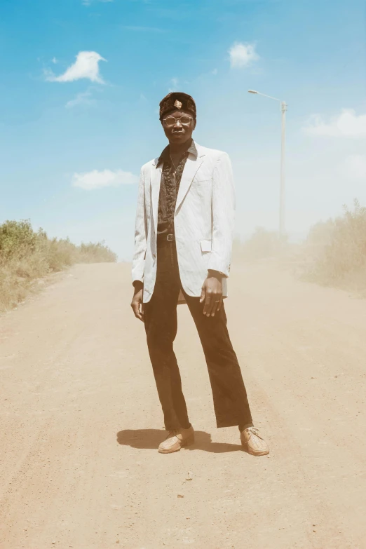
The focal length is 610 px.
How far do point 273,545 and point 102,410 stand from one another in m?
2.64

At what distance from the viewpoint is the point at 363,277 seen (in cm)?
1188

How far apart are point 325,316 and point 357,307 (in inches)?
40.3

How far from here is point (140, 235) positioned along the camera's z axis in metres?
4.15

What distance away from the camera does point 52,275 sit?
14.8 m

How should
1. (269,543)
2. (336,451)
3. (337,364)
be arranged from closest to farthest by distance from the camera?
(269,543)
(336,451)
(337,364)

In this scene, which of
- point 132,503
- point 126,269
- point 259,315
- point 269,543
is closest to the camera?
point 269,543

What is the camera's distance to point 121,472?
3.83 meters

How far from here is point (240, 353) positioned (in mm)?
6969

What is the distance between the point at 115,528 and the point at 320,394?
110 inches

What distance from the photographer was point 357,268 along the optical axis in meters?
12.5

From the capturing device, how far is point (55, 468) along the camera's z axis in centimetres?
394

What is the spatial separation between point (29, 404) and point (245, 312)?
4.90 metres

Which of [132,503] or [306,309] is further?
[306,309]

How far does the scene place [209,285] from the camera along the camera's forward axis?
147 inches

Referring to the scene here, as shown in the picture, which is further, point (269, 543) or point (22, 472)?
point (22, 472)

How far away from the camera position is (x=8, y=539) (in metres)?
3.03

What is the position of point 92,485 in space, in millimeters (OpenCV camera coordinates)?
(-540, 1265, 3631)

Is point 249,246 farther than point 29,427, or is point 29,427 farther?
point 249,246

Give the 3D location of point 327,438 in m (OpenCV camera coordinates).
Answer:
(1.01, 1.15, 4.24)

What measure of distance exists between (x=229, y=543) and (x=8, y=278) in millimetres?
10118

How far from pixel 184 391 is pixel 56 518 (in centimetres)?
254

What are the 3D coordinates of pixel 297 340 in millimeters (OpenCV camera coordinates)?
(1415, 814, 7480)
